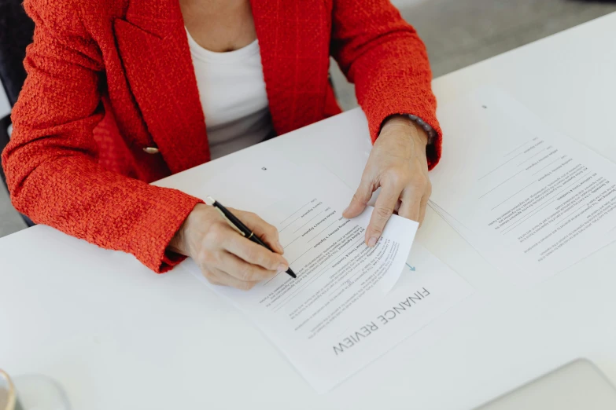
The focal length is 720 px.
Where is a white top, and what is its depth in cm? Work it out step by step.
Pixel: (232, 97)
Endpoints: (186, 30), (243, 148)
Span in pixels = √((243 - 186)² + (148 - 30)²) = 131 px
Physical span ≈ 18.3 cm
Depth = focal length · physical span / span in pixels = 720 · 18.3 / 131 = 100.6 cm
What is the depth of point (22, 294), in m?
0.77
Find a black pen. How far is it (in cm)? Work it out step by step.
Pixel: (241, 228)
Endpoints: (207, 197), (296, 276)
Span in pixels = √((296 - 207)² + (276 - 197)²) = 119 px
Physical span ≈ 12.4 cm
Depth = focal length · physical span / span in pixels = 720 · 12.4 / 119 = 75.0 cm
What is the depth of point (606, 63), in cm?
100.0
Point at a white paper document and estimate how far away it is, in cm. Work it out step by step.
Pixel: (326, 270)
Endpoints: (234, 169), (395, 343)
Span in pixels = √((395 - 234)² + (343 - 169)²) = 237 px
Physical span ≈ 25.0 cm
Depth = focal length · physical span / span in pixels = 720 · 25.0 / 237 = 75.9 cm
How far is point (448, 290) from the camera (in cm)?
74.3
